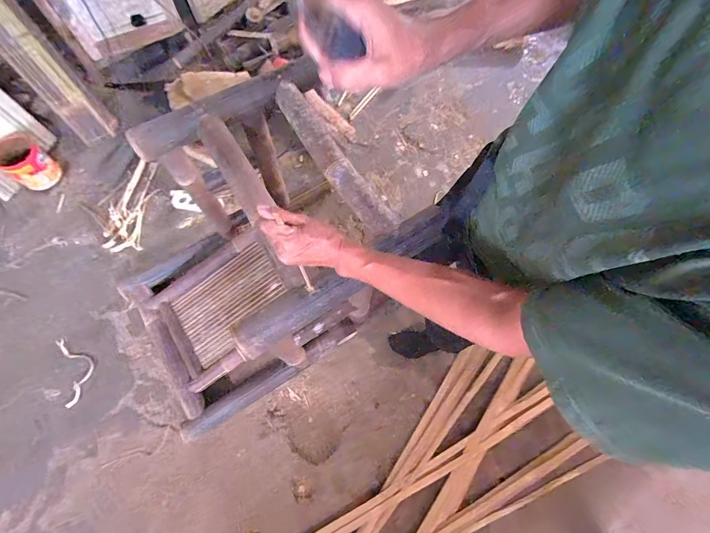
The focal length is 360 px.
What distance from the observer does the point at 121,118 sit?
1470 mm

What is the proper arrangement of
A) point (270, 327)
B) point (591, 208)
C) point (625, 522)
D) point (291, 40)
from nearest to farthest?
point (591, 208), point (270, 327), point (625, 522), point (291, 40)

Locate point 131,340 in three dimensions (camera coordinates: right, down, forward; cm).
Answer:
(-78.0, 25.7, 125.6)

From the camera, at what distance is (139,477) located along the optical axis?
1102mm

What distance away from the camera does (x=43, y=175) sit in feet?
4.561

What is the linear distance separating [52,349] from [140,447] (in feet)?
1.525

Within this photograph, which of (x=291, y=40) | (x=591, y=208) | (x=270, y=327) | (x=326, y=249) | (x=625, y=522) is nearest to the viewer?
(x=591, y=208)

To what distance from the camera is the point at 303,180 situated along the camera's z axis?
1.440 meters

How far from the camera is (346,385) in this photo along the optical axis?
1223 millimetres

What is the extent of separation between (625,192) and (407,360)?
1.097 meters

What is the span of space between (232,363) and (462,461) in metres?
0.774

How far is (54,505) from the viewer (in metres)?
1.067

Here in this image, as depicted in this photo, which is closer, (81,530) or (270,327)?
(270,327)

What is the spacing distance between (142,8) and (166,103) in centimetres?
43.9

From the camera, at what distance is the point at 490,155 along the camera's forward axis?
0.561m

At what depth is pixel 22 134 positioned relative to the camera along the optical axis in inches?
53.22

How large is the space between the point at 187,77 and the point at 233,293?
899 mm

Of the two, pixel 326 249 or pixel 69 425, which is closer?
pixel 326 249

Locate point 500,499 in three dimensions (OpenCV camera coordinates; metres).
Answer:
(0.434, 0.694, 1.071)

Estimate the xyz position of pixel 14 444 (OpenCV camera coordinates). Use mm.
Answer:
(-1049, 549, 1109)

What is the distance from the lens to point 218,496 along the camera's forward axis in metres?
1.096

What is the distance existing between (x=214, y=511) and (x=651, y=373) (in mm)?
1255
